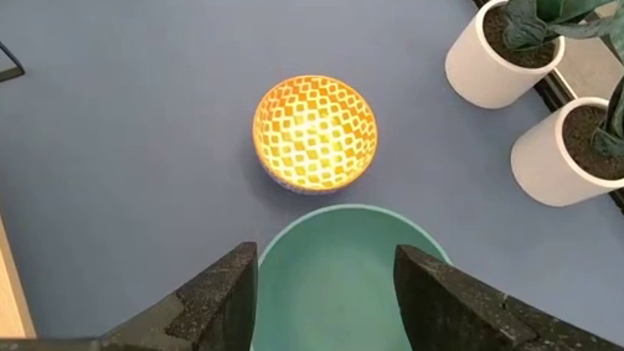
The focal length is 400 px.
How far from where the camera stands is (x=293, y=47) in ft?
1.599

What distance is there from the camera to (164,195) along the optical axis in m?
0.397

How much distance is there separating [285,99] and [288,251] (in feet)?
0.529

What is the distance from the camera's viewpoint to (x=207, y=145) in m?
0.424

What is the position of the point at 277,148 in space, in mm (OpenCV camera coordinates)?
(-33, -25, 374)

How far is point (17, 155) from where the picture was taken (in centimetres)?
38.9

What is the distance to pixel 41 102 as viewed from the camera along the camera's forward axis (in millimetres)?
413

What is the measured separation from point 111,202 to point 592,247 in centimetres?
51.6

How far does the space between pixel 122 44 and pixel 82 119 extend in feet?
0.343

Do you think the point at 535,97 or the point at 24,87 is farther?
the point at 535,97

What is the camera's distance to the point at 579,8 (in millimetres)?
350

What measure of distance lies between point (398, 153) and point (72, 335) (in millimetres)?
374

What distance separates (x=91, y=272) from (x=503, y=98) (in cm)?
47.6

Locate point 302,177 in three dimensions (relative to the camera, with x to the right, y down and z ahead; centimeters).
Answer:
(-1.0, 0.3, 36.9)

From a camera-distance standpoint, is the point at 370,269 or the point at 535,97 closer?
the point at 370,269

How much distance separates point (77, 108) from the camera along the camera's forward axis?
417 mm

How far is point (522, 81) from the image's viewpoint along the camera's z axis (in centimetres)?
44.1

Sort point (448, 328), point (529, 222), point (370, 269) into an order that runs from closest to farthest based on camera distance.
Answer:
1. point (448, 328)
2. point (370, 269)
3. point (529, 222)

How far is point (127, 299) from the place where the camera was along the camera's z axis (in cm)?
35.5

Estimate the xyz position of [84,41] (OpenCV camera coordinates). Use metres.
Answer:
(-0.263, -0.155, 0.448)

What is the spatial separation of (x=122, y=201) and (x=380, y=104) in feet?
0.999

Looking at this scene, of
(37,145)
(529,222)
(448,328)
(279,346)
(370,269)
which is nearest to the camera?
(448,328)

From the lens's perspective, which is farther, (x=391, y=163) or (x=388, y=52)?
(x=388, y=52)
